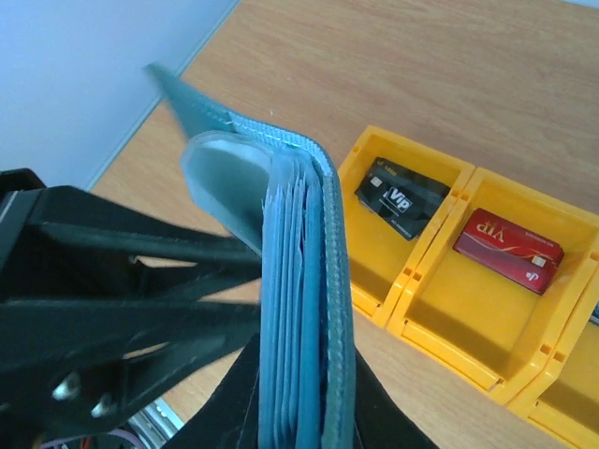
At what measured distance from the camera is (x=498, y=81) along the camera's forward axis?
1.488 ft

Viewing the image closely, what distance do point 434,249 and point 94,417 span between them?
0.29 metres

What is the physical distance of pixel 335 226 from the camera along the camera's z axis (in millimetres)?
73

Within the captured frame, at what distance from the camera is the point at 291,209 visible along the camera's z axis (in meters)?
0.08

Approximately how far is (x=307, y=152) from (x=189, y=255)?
0.07 metres

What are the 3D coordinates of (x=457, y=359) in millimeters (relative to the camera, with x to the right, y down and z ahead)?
(147, 127, 336)

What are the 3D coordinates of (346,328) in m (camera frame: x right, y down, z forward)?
(0.009, 0.019, 0.064)

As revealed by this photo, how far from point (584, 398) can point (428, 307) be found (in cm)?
15.1

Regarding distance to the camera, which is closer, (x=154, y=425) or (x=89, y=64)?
(x=154, y=425)

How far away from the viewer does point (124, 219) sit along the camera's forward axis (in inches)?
4.94

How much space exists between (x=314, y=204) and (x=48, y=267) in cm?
10.4

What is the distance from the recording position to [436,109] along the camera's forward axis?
0.47 metres

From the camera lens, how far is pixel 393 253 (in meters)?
0.42

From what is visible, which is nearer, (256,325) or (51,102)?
(256,325)

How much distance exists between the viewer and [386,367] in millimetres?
388

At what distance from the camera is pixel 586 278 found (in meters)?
0.30

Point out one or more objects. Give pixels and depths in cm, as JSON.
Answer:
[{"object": "red card", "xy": [510, 247], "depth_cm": 37.5}, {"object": "dark grey card", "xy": [404, 198], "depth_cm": 40.3}]
